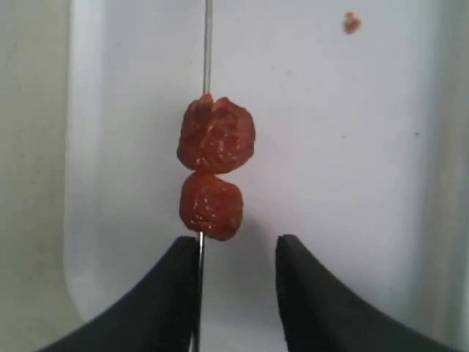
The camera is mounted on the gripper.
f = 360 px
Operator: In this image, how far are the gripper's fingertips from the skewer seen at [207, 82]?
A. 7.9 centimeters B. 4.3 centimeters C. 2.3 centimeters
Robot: A
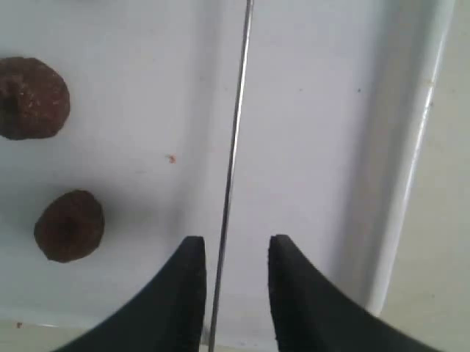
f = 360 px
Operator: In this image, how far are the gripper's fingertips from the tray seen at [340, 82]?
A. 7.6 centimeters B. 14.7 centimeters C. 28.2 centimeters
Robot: A
